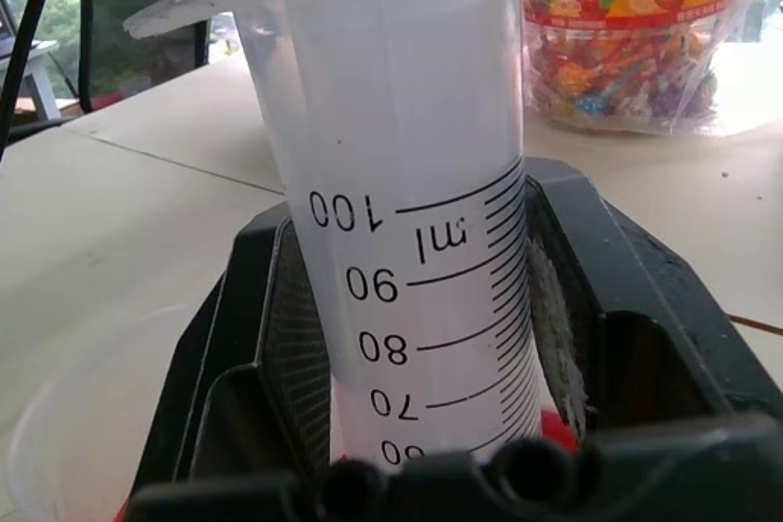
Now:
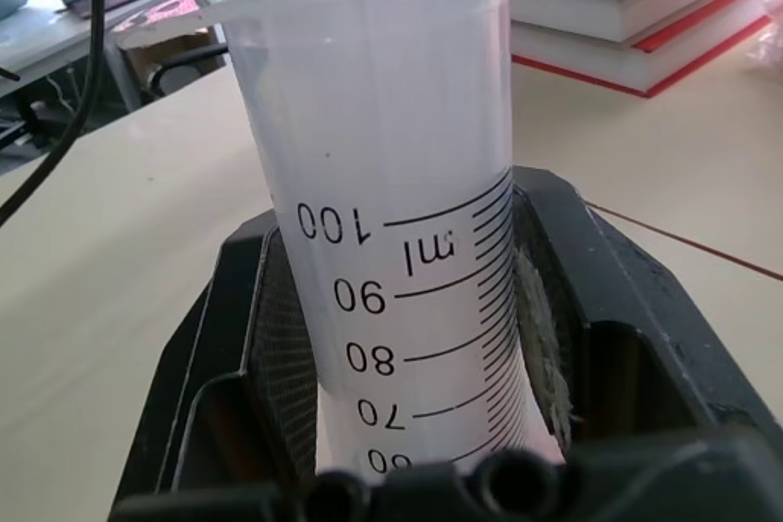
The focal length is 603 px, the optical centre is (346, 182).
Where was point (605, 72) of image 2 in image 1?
hidden
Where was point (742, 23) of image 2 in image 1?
hidden
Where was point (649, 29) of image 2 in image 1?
hidden
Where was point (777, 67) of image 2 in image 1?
[530, 112]
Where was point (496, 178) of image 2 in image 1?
on the gripper
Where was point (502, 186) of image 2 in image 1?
on the gripper
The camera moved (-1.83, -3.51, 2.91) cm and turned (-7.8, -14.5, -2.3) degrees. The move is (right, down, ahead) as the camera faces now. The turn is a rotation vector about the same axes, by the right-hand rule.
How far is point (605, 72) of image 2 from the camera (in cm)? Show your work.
Same point in image 1: hidden, so can't triangulate
Estimated depth: about 42.2 cm
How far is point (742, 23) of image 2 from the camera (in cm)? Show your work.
Same point in image 1: hidden, so can't triangulate
Estimated depth: about 43.7 cm
